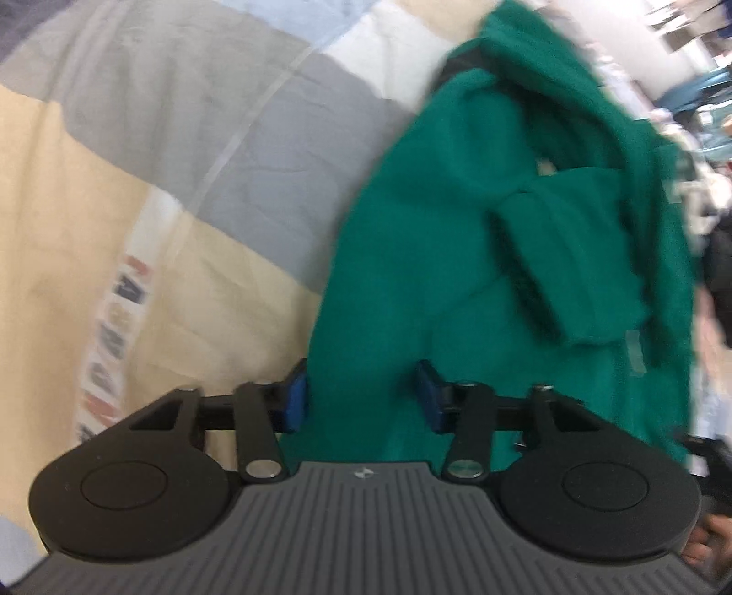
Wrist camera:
the spot at (88, 290) compared to the large green garment at (479, 256), nearer - the spot at (88, 290)
the spot at (350, 295) compared to the spot at (516, 194), nearer - the spot at (350, 295)
the spot at (155, 52) compared to the spot at (521, 73), nearer - the spot at (155, 52)
the spot at (381, 135) compared to the bed cover at (191, 150), nearer - the bed cover at (191, 150)
the spot at (201, 347) depth value - 151mm
estimated 3D distance, the large green garment at (479, 256) to the spot at (88, 290) - 227mm
dist the spot at (381, 135) to the bed cover at (191, 150) - 126mm
